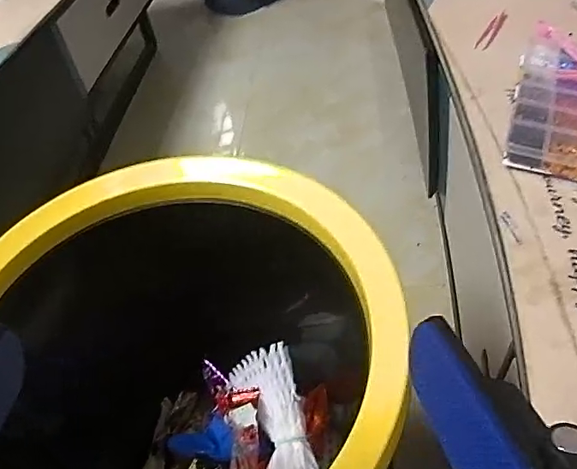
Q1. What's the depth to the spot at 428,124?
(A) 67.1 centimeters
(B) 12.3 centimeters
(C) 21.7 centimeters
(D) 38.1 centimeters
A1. A

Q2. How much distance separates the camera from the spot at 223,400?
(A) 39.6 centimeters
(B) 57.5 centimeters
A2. A

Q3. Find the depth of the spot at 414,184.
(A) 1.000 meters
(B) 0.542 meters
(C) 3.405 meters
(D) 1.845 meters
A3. A

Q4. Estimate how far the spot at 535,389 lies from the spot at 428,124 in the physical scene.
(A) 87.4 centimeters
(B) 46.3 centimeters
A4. B

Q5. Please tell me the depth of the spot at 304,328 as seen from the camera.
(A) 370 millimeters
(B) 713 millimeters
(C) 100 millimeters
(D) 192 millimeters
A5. A

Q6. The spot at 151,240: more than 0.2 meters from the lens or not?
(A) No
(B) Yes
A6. B

